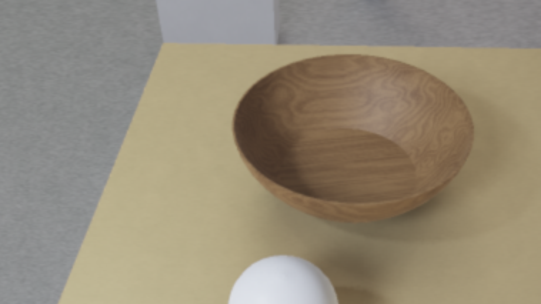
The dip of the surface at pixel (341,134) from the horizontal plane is 2°.
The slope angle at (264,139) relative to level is 51°.
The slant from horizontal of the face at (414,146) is 46°.
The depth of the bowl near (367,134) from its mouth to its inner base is 54mm.
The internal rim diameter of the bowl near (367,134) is 179mm.
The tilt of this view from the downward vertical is 49°.
